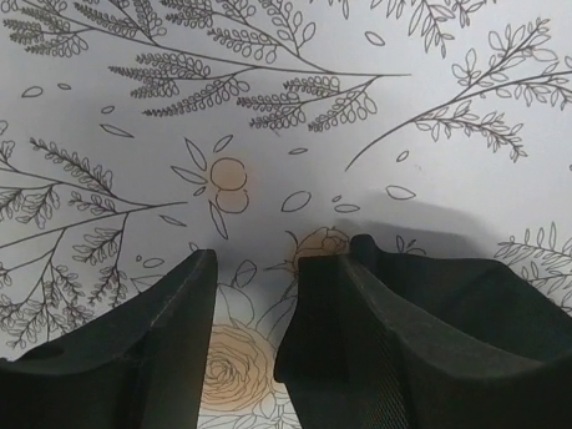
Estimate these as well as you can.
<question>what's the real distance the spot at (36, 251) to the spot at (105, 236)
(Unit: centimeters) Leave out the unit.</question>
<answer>2.3</answer>
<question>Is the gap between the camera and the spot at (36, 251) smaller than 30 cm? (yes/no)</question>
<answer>Yes.</answer>
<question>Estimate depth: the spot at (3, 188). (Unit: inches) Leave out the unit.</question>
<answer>5.5</answer>
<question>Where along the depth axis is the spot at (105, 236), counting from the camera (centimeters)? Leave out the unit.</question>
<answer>14.7</answer>
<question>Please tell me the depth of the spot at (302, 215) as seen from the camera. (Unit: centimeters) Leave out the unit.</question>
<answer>14.7</answer>
